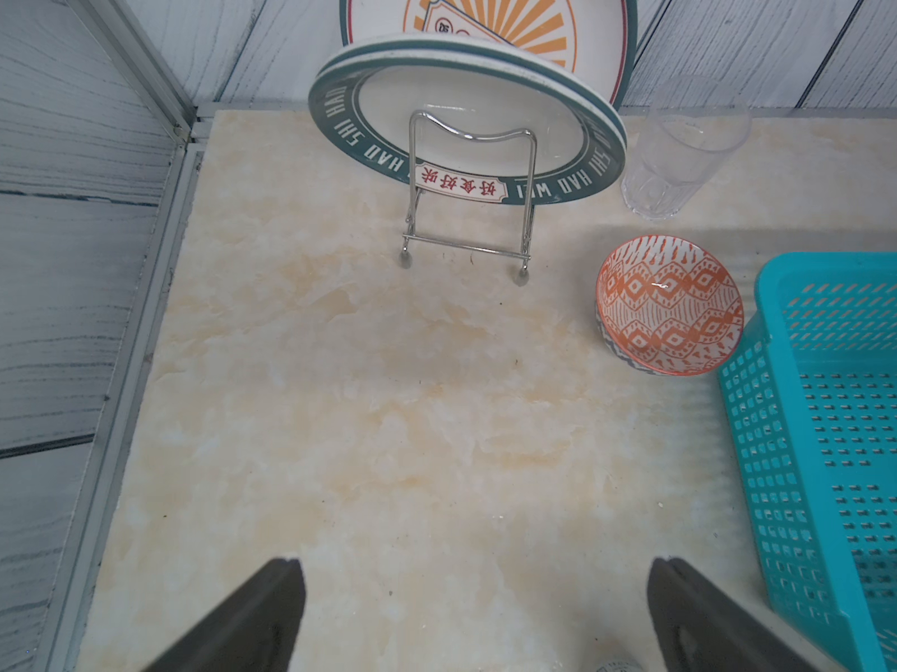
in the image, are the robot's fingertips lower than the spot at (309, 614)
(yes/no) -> No.
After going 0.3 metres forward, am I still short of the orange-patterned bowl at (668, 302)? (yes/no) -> no
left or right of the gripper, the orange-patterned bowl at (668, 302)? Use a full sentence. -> Relative to my fingers, the orange-patterned bowl at (668, 302) is on my right.
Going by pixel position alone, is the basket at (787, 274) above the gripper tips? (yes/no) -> Yes.
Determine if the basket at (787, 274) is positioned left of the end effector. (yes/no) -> no
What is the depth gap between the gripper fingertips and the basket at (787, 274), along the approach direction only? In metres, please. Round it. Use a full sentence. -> Ignoring sideways offset, the basket at (787, 274) is ahead of the fingertips along the gripper's pointing direction by 0.18 metres.
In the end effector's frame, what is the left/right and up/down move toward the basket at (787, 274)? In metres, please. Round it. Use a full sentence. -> In gripper coordinates, pointing the fingers straight at the basket at (787, 274) calls for a shift of 0.21 metres right and 0.02 metres up.
